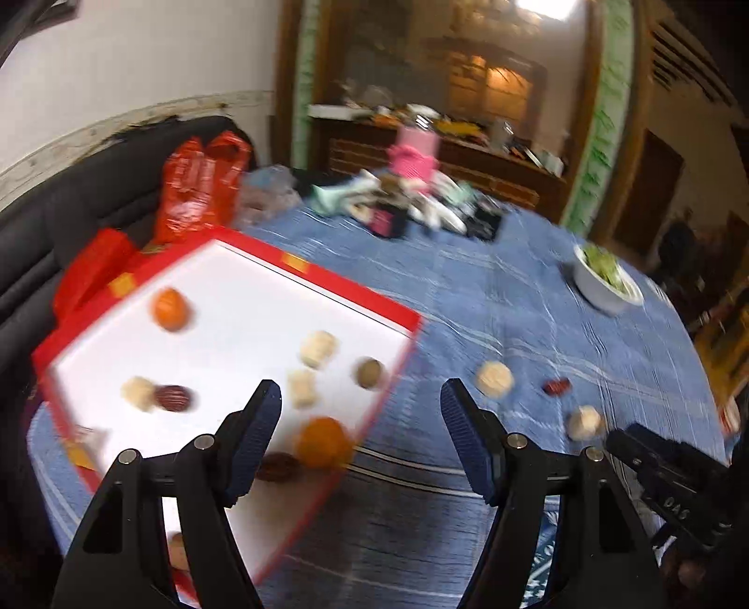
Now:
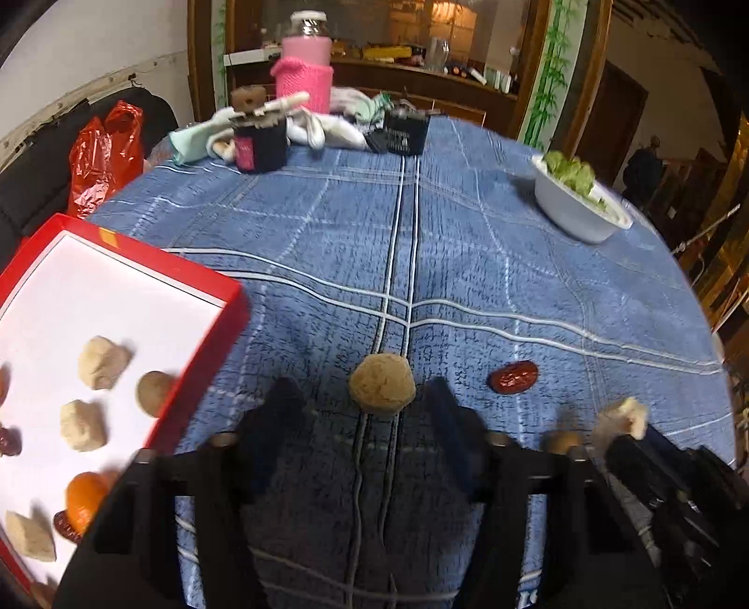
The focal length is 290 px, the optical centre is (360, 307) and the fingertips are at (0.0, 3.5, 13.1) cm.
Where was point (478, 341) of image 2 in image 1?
[538, 366]
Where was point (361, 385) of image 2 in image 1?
[485, 376]
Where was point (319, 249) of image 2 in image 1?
[449, 304]
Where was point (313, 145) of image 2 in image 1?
[430, 226]
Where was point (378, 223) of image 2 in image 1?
[479, 292]
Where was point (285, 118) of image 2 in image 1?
[408, 200]
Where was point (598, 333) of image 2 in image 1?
[608, 371]
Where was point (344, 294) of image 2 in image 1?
[468, 332]
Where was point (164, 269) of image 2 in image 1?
[357, 299]
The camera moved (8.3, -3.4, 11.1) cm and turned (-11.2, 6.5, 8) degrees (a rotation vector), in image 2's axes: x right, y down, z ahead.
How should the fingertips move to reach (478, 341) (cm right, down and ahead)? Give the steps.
Match in image 1: (538, 366)
Lens distortion: too large to triangulate
Depth by eye ≈ 15.5 cm
Right of the camera ≈ 6.7 cm
Down from the camera ≈ 1.9 cm
From the fingertips = (right, down, depth) − fingertips = (6.7, 1.9, 15.5) − (0.0, 3.5, 13.1) = (6.7, -1.6, 2.4) cm
Between the fingers? no
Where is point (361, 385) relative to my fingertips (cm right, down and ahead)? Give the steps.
Match in image 1: (485, 376)
Lens distortion: too large to triangulate
Depth by eye ≈ 12.3 cm
Right of the camera = (x − centre x) × depth / focal length = (361 − 360) × 12.3 / 290 = 0.0 cm
Down from the camera = (y − centre y) × depth / focal length = (385 − 307) × 12.3 / 290 = 3.3 cm
From the fingertips = (right, down, depth) − fingertips = (0.0, 3.3, 12.3) − (0.0, 3.5, 13.1) = (0.0, -0.2, -0.8) cm
Between the fingers? yes
